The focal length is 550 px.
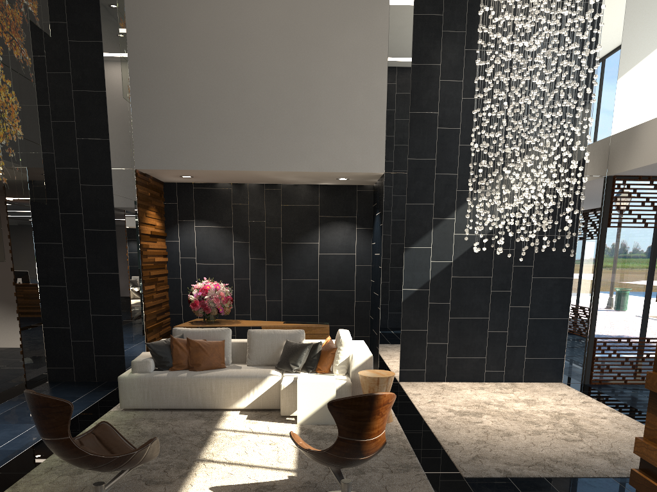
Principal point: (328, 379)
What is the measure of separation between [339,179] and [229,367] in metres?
3.25

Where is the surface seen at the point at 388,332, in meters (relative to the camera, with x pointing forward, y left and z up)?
(7.64, -0.83, 0.64)

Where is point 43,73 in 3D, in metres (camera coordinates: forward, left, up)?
(6.82, 3.51, 3.76)

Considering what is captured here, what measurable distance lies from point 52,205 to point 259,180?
110 inches

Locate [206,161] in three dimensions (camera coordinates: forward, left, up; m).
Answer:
(7.10, 1.56, 2.80)

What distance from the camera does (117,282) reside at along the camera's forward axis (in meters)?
7.39

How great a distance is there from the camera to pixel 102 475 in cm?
442

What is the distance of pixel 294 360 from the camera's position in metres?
6.32

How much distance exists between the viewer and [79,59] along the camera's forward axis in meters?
6.80

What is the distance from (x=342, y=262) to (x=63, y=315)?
13.5ft

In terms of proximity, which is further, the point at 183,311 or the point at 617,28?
the point at 183,311

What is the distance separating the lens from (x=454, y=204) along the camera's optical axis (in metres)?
7.30

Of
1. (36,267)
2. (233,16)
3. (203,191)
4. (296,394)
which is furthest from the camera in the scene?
(203,191)

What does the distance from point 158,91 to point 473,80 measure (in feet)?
13.0

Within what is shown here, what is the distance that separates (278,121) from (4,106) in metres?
3.20

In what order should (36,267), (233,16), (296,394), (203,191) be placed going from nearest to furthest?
(296,394)
(233,16)
(36,267)
(203,191)

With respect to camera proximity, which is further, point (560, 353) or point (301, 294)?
point (301, 294)

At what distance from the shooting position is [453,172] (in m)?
7.21

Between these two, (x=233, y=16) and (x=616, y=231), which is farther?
(x=616, y=231)

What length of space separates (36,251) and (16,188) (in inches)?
95.0

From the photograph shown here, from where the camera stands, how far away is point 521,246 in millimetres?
7440

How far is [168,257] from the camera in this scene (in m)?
8.60

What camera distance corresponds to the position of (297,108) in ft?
22.9
